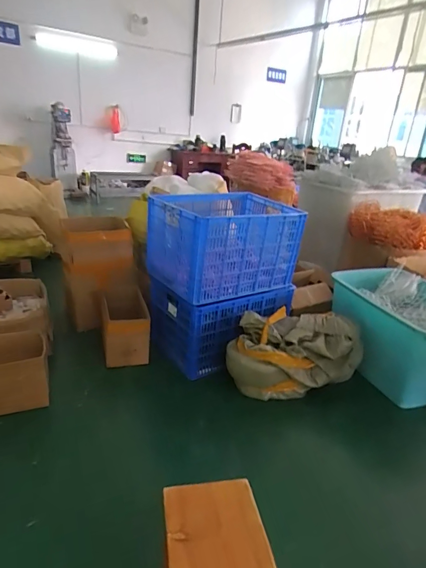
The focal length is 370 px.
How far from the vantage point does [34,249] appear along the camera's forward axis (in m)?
2.45

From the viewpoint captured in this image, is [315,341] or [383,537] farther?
[315,341]

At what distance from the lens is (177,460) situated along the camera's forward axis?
4.570 ft

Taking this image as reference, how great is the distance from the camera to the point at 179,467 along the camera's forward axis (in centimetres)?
137.3

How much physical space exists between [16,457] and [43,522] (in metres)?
0.27

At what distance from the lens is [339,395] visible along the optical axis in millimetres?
1631

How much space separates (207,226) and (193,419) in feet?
2.61

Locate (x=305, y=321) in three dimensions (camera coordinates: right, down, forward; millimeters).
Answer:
(420, 173, 1706)

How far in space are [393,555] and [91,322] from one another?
1.60m

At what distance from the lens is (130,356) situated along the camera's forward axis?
69.88 inches

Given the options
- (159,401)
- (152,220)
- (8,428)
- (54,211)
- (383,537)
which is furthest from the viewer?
(54,211)

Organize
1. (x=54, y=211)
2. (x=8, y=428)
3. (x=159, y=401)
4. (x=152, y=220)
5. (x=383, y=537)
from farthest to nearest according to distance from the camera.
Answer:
(x=54, y=211) → (x=152, y=220) → (x=159, y=401) → (x=8, y=428) → (x=383, y=537)

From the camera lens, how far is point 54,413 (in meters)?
1.43

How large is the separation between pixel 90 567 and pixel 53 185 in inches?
86.31

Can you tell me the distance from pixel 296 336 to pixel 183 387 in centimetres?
54.3

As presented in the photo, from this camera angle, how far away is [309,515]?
129.1cm

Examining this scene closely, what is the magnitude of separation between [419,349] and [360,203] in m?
1.32

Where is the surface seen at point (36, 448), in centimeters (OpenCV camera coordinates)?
(-62.5, 58.2, 133.0)

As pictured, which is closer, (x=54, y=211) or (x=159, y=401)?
(x=159, y=401)

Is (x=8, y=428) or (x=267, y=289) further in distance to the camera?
(x=267, y=289)

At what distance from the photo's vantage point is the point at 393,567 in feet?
3.68

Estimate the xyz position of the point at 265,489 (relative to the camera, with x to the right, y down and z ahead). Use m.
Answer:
(0.194, 0.750, 1.370)

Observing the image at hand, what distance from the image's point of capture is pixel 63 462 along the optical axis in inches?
51.19
